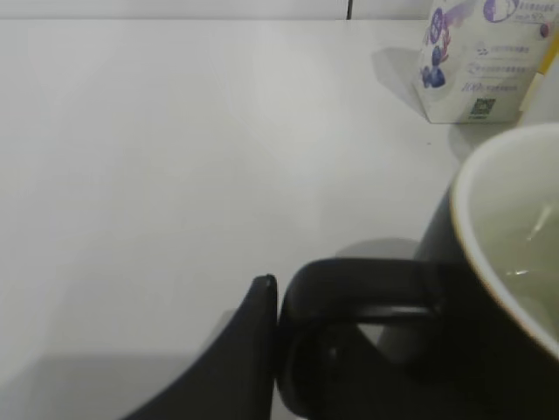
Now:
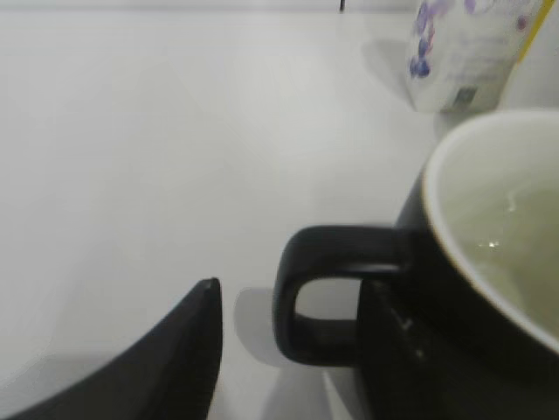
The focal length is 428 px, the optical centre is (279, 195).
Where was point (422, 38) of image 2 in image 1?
[436, 47]
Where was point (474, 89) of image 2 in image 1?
[492, 99]
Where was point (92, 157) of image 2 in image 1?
[87, 172]
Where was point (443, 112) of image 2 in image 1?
[459, 123]
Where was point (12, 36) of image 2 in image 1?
[8, 44]
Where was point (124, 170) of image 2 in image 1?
[121, 187]
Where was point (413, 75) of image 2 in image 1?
[426, 85]
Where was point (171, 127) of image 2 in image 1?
[172, 140]
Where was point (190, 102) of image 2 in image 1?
[192, 114]
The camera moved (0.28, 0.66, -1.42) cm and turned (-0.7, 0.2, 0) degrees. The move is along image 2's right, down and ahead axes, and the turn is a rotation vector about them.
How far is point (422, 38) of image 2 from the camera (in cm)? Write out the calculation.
Same point in image 1: (436, 47)
Lens distortion: small
With the camera's turn undone = (436, 47) rotated by (0.7, -0.2, 0) degrees = (435, 41)
Shift in x = 435 - 422 = 13 px
Pixels from centre = 435 - 279 = 156 px
Depth = (focal length · move right - pixels from centre · move ahead) / shift = (428 · 0.28 - 156 · (-1.42)) / 13 = (119.84 - (-221.52)) / 13 = 341.36 / 13 = 26.3 cm
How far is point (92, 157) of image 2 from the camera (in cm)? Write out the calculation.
Same point in image 1: (87, 172)
Lens distortion: small
With the camera's turn undone = (87, 172) rotated by (0.7, -0.2, 0) degrees = (85, 167)
Shift in y = 167 - 157 = 10 px
Pixels from centre = 167 - 195 = -28 px
Depth = (focal length · move down - pixels from centre · move ahead) / shift = (428 · 0.66 - (-28) · (-1.42)) / 10 = (282.48 - 39.76) / 10 = 242.72 / 10 = 24.3 cm
